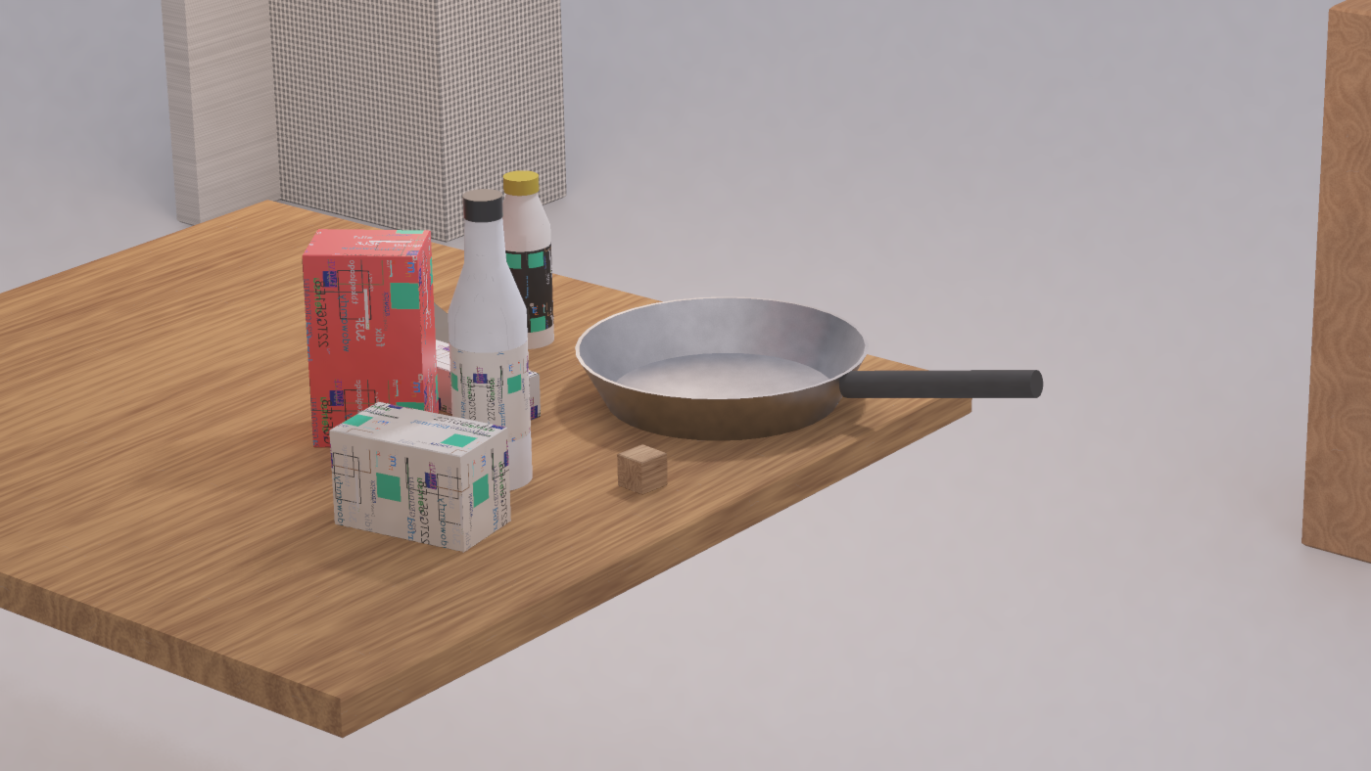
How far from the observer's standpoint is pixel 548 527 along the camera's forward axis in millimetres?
2601

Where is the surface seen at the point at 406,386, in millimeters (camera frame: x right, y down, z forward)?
(-220, 1, 2733)

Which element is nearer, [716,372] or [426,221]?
[716,372]

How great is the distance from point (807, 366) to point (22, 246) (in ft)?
8.236

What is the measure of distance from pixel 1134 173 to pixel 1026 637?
171.0cm

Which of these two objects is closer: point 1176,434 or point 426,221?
point 1176,434

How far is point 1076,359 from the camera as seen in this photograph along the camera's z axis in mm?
4633

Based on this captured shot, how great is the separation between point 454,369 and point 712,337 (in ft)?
1.157

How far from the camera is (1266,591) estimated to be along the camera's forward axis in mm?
3929

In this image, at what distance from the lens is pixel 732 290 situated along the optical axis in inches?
193.55

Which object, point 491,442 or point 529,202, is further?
point 529,202

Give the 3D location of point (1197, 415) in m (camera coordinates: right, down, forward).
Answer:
(0.655, 0.038, 4.437)

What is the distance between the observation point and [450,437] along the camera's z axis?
8.421 ft

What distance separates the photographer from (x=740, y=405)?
272.7 cm

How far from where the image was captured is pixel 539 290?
2946mm

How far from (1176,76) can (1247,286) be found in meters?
1.071

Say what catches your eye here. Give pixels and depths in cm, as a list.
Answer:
- box [368, 324]: 271.7 cm
- pan [753, 368]: 289.8 cm

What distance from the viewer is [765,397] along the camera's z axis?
272.5 cm
